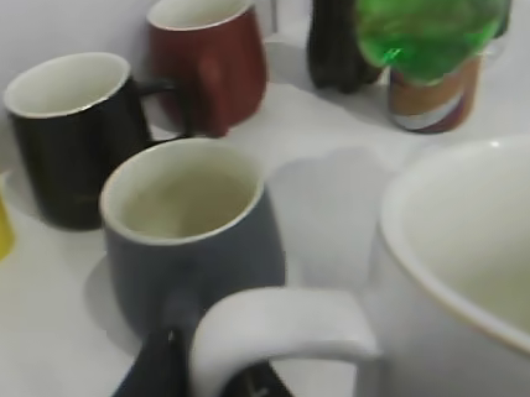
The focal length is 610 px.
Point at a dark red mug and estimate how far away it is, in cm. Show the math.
Position in the image: (211, 52)
Edges: (151, 73), (263, 51)
Size in pixels = √((263 − 151)² + (73 − 51)²) = 114 px
Real size ≈ 8.8 cm
Depth = focal length × real size ÷ size in pixels = 610 × 8.8 ÷ 114 = 47.1 cm
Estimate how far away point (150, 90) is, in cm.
40.0
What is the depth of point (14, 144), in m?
0.473
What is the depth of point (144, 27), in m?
0.504
